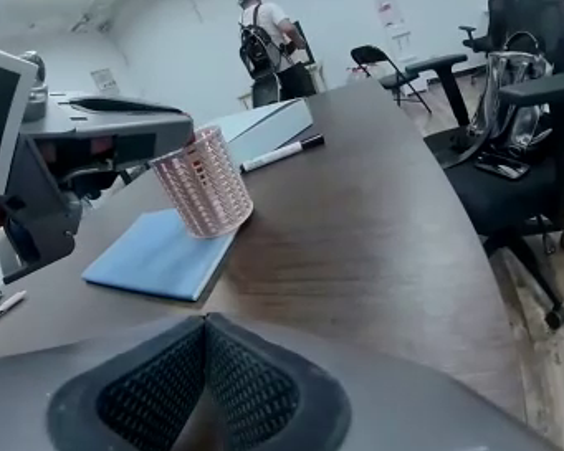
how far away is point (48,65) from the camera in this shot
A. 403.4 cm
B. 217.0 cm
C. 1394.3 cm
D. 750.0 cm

B

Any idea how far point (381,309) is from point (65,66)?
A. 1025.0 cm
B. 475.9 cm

B

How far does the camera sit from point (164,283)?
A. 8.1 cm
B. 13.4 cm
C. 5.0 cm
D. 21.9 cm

D

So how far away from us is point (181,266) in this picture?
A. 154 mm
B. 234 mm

B

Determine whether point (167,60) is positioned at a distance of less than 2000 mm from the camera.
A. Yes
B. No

B

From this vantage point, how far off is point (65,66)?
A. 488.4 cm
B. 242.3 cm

B

